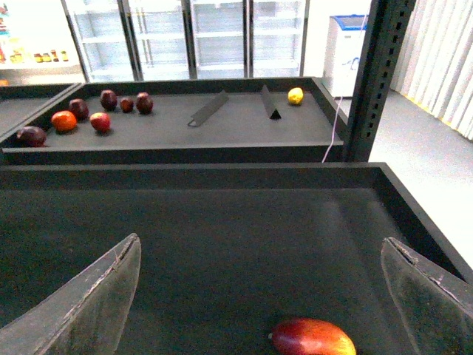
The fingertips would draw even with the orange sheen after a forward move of 7 in.
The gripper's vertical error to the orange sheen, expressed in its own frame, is 14 in down.
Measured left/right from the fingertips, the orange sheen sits 4 in to the right.
